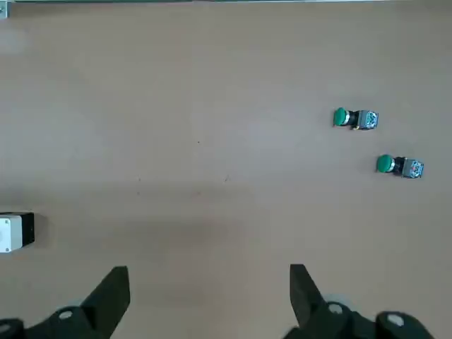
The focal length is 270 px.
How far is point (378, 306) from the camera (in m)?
0.59
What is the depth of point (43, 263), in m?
0.62
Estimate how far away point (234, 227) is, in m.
0.59
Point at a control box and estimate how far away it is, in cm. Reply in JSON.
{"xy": [15, 232], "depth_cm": 57.0}
